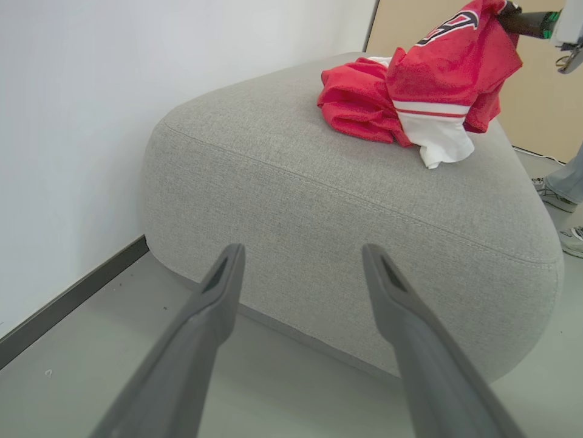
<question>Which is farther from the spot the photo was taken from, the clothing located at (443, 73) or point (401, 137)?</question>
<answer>point (401, 137)</answer>
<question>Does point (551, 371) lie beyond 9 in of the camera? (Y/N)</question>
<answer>Y</answer>
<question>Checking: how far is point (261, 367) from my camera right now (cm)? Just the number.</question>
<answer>47.3</answer>
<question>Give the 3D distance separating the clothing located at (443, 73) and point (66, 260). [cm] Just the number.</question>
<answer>55.6</answer>
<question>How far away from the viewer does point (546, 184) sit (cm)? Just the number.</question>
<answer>110.2</answer>
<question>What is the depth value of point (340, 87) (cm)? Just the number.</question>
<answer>33.2</answer>
